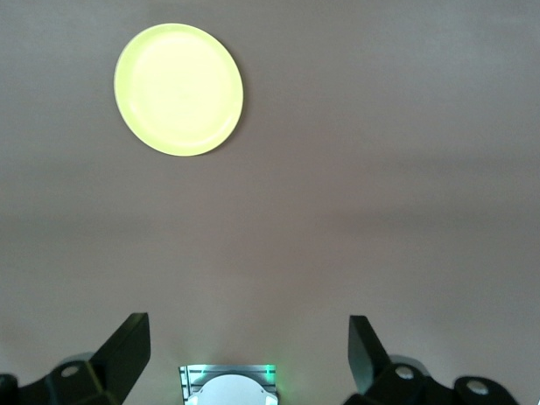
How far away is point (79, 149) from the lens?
0.539 metres

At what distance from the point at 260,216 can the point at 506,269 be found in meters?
0.461

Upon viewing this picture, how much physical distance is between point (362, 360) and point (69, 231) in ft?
1.968

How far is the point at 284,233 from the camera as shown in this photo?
1.922ft

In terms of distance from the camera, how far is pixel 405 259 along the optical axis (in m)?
0.601

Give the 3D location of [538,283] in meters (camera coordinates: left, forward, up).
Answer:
(-0.500, 0.618, -0.152)

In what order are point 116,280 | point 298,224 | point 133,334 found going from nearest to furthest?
point 133,334
point 298,224
point 116,280

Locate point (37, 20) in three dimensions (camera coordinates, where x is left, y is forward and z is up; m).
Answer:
(0.328, 0.478, 0.257)

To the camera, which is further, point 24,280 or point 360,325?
point 24,280

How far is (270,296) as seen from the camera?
2.064ft

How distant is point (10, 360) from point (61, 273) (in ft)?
0.808

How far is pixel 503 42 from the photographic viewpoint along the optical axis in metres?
0.481

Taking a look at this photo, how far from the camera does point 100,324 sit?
65.4cm

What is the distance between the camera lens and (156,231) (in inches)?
23.12

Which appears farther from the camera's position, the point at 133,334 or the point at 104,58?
the point at 104,58

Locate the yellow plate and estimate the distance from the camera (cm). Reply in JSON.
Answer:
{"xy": [178, 89], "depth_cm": 50.7}

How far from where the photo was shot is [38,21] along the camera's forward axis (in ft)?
1.569

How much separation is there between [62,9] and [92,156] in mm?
209
